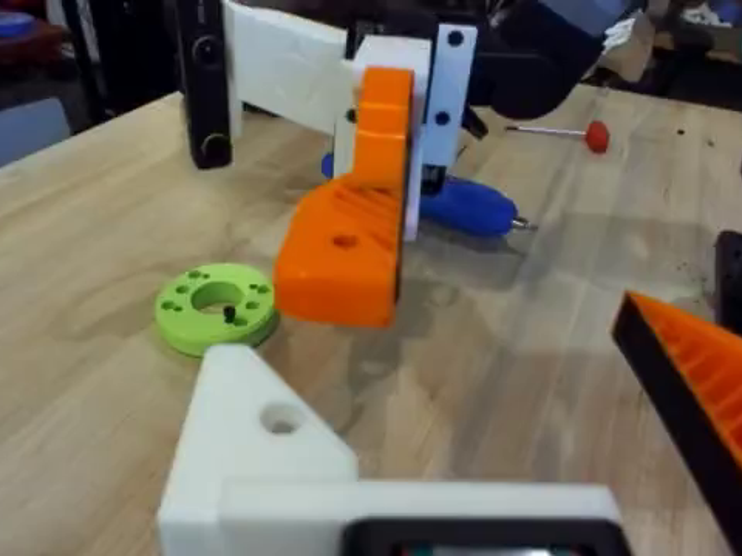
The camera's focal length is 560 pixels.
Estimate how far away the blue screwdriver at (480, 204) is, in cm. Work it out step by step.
Physical span ≈ 4.7 cm
Edge pixels: (470, 235), (488, 185)
Apparent span = √((488 - 470)² + (235 - 185)²) = 53 px
Depth = focal length · physical span / apparent span = 560 · 4.7 / 53 = 49.7 cm
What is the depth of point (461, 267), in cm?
48.8
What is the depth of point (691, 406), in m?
0.130
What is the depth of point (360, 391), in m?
0.375
